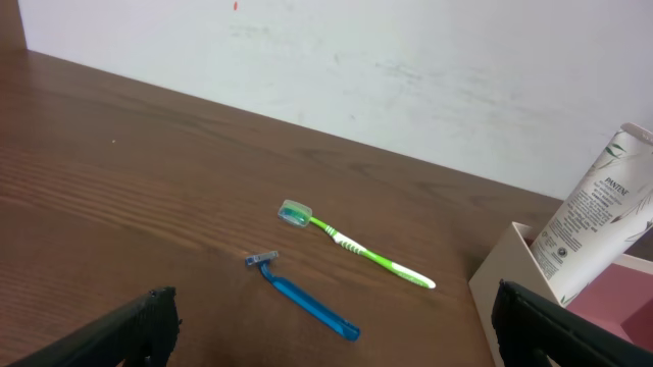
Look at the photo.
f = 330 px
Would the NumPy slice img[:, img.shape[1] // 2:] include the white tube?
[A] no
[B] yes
B
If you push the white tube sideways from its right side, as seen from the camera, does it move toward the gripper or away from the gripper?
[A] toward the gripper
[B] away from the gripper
A
